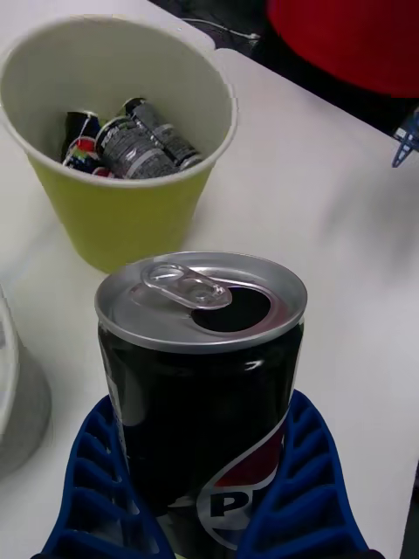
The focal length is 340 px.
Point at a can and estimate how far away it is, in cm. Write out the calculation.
Location: (122, 146)
Edges: (114, 173), (150, 139)
Size in pixels = sqrt((150 - 114)**2 + (173 - 139)**2) = 50 px
True size ~ 5.0 cm
Depth = focal length * true size / size in pixels = 340 * 5.0 / 50 = 34.0 cm
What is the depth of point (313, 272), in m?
0.538
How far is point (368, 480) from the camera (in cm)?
42.8
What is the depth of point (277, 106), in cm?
68.0
